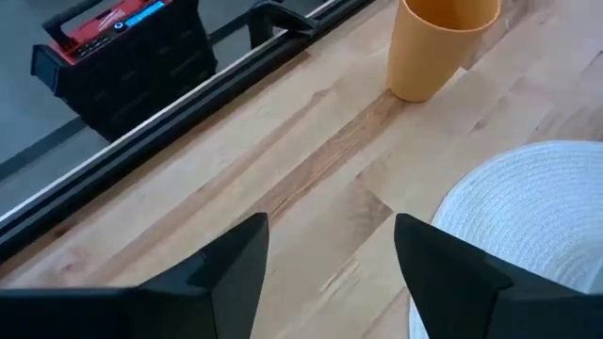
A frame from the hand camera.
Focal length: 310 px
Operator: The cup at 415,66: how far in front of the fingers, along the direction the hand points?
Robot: 207 millimeters
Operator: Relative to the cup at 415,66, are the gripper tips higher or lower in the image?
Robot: lower
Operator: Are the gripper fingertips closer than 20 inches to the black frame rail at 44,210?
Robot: yes
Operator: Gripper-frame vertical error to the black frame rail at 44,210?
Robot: down by 64 millimeters
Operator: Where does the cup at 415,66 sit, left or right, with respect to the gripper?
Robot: right
